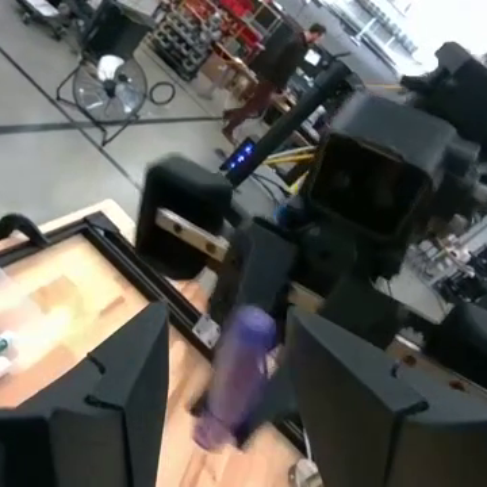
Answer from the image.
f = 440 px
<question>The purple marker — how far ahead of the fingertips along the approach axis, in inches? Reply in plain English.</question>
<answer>1.0 in more.</answer>
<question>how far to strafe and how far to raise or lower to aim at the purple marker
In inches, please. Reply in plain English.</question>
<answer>Approximately 0.2 in right and 1.4 in down.</answer>
